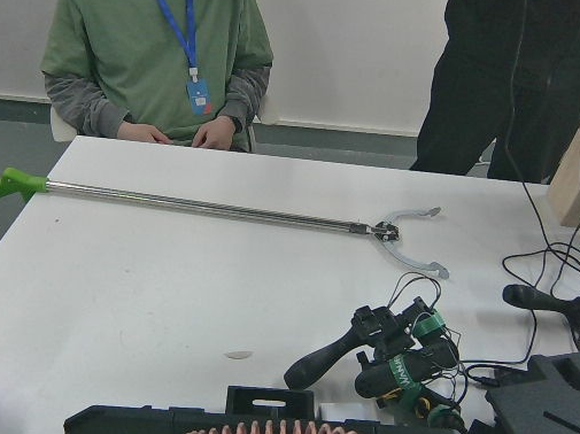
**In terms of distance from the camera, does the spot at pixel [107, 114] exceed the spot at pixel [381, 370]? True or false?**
True

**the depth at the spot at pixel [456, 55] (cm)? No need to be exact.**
125

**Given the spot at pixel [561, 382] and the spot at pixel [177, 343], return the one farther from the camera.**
spot at pixel [177, 343]

